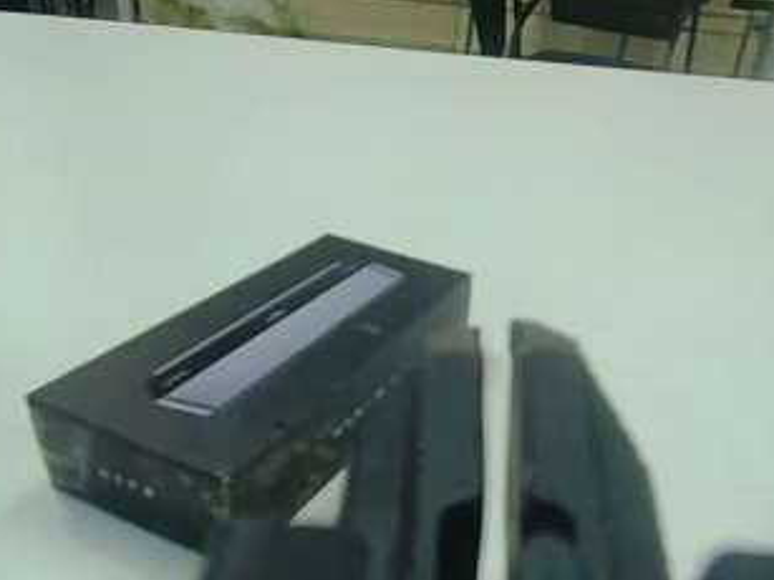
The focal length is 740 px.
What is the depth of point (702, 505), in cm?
19.2
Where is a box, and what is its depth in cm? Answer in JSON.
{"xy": [225, 412], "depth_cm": 16.7}
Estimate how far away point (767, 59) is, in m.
2.676
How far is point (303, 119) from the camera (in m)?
0.447
